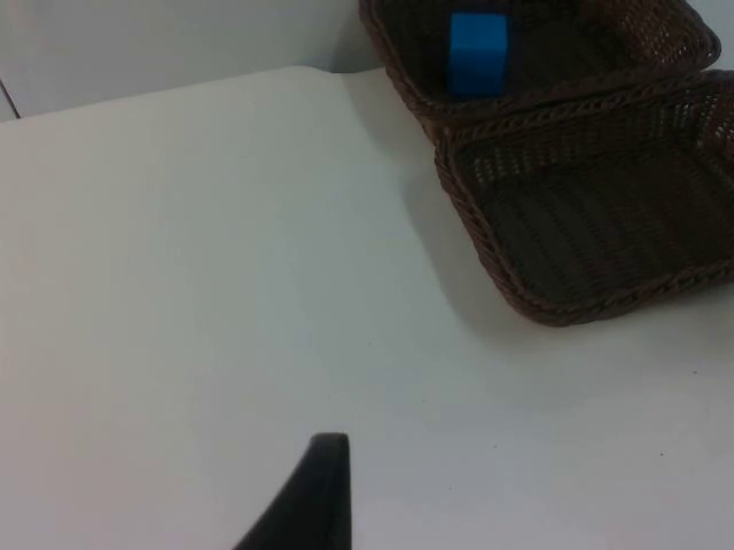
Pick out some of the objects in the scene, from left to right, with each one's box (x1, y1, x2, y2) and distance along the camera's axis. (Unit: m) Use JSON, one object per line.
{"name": "brown wicker basket", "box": [360, 0, 720, 141], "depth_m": 0.694}
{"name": "brown wicker basket", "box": [436, 71, 734, 325], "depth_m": 0.585}
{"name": "blue cube", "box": [448, 13, 508, 99], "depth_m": 0.611}

